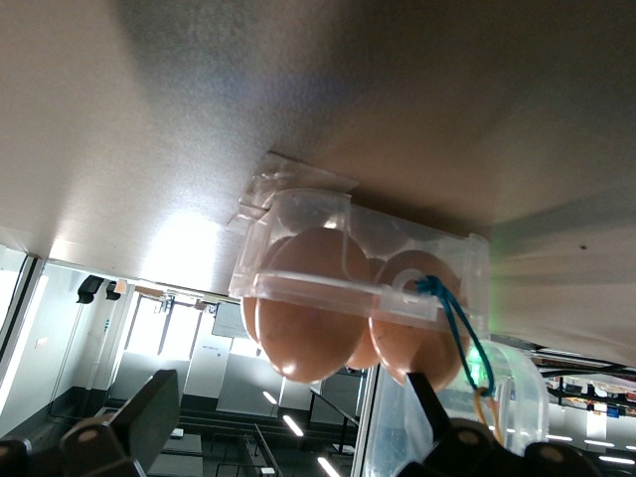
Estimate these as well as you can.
distance from camera to the box @ column 368, row 299, in meters? Answer: 0.131 metres
Depth ordering question: point column 352, row 319 in front of point column 525, row 122 relative to the camera? Answer: no
Depth of point column 335, row 95 from the viewer, in meters? Answer: 0.080 metres
Which is closer: point column 129, row 455, point column 295, row 353? Answer: point column 129, row 455
Point column 414, row 360 is how far from the camera, in meters? Answer: 0.144 metres
For this image, determine the depth of point column 393, row 263. (Unit: meters) Answer: 0.140 metres
